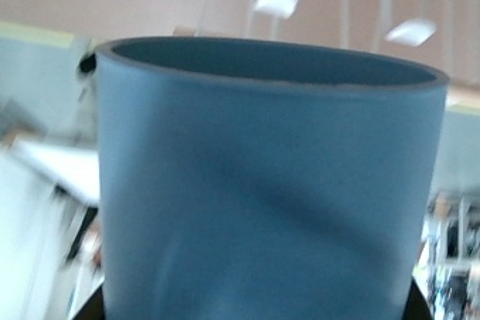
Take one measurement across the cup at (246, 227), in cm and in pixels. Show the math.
Actual size ≈ 7.3 cm
Edge pixels: (104, 227), (421, 227)
Size in the image = 421 − 104 = 317 px
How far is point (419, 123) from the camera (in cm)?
11.5
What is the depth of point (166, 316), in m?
0.117
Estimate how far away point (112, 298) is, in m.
0.127
